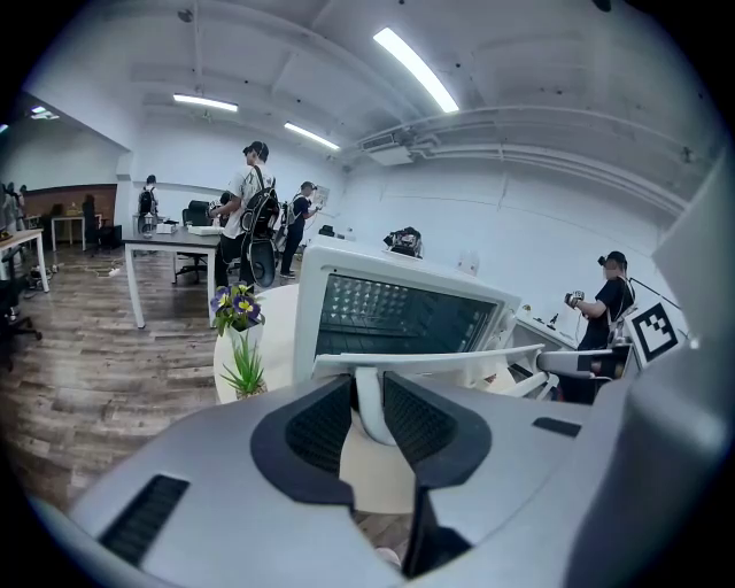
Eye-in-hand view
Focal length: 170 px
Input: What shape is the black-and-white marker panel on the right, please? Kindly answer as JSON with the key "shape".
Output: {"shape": "square"}
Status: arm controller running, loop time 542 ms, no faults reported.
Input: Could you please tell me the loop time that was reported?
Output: The reported loop time is 542 ms.
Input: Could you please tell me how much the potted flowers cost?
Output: Can't tell from the photo.
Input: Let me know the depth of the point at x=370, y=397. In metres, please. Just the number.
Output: 0.10
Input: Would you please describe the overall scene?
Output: This is a wide fisheye view of a bright indoor workspace with white walls, wood-look flooring and long ceiling lights. A white microwave-like appliance and some plants sit on a table just beyond the gripper. Several people stand around the room, some wearing caps and backpacks, near desks and chairs.
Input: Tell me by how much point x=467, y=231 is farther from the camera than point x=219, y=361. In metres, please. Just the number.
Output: 2.16
